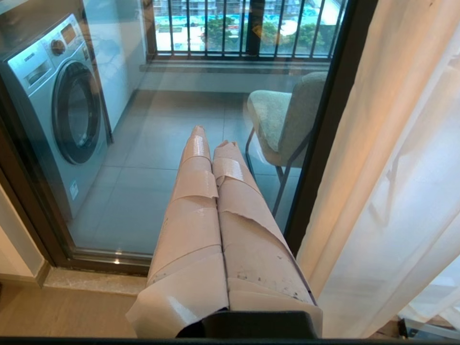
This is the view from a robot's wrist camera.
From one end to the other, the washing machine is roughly 17.7 inches.
